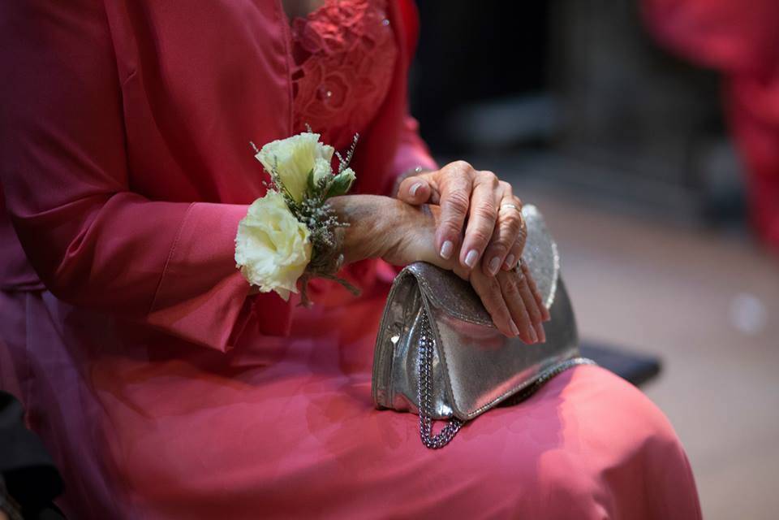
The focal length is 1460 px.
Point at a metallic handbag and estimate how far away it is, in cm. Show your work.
Pixel: (467, 344)
Edge pixels: (373, 396), (563, 288)
Size in the image = sqrt((563 - 373)^2 + (396 - 288)^2) = 219 px
Physical size: about 19.4 cm
Distance = focal length * physical size / size in the image = 1460 * 19.4 / 219 = 129.3 cm
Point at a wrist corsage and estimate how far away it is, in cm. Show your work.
Pixel: (295, 218)
Edge pixels: (279, 294), (315, 133)
Size in the image = sqrt((315 - 279)^2 + (294 - 133)^2) = 165 px
Physical size: about 14.1 cm
Distance = focal length * physical size / size in the image = 1460 * 14.1 / 165 = 124.8 cm
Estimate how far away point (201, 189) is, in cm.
136.9
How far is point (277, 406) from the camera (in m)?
1.318
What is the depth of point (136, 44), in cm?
128.6
